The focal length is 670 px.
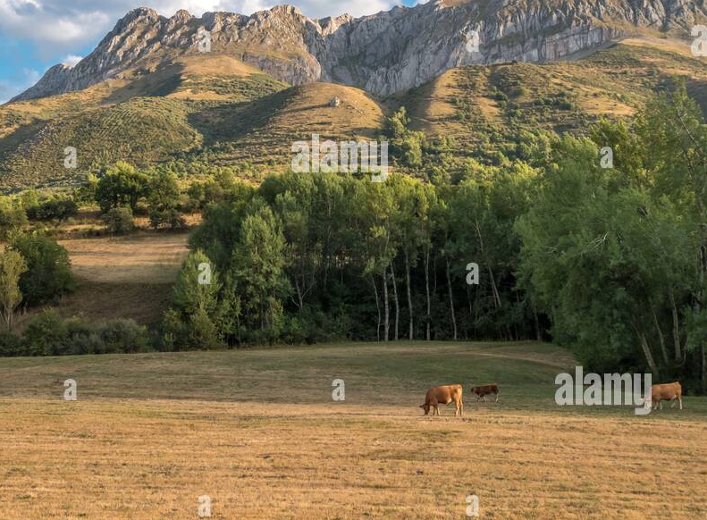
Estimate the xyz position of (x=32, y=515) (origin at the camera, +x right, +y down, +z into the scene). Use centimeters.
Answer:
(-506, 400, 1089)

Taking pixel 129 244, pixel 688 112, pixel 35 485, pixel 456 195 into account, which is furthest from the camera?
pixel 129 244

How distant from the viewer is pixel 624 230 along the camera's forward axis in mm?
28590

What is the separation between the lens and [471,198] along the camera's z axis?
60.2 metres

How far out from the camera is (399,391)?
29.1 m

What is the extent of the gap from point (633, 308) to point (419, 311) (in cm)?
3143

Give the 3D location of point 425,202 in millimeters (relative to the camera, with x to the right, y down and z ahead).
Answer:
(6411, -5172, 59548)

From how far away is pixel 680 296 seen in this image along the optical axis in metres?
30.5

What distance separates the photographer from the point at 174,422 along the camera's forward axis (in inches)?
803

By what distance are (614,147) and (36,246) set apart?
46749mm

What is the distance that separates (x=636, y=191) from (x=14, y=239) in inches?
1979

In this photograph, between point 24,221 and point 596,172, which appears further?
point 24,221

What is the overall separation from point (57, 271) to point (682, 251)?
4813cm

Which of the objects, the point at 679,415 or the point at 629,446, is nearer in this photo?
the point at 629,446

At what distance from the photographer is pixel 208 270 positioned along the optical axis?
47644 mm

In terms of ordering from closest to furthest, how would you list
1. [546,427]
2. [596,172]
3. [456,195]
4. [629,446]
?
[629,446] < [546,427] < [596,172] < [456,195]

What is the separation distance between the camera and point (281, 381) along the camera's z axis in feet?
105

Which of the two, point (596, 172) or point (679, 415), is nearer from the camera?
point (679, 415)

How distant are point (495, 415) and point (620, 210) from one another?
12.4m

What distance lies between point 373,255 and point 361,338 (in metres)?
7.15

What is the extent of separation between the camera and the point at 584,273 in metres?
29.7

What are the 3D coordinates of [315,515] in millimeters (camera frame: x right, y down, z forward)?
(-589, 3940, 10794)

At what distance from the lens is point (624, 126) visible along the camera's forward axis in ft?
148
